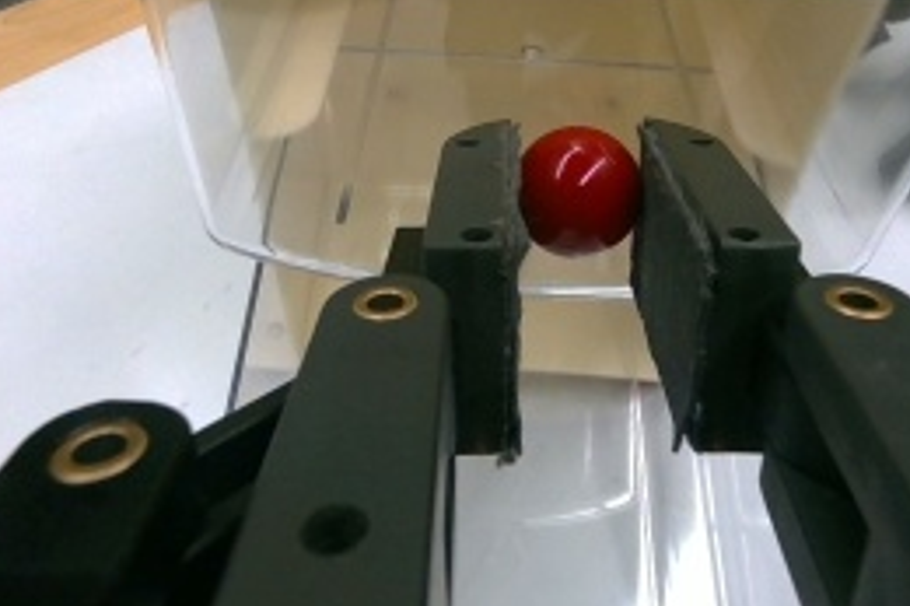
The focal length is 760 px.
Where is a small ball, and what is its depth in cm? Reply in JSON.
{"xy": [579, 190], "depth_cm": 10.1}
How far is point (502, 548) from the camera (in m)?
0.206
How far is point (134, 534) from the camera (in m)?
0.051
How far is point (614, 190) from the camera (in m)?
0.103
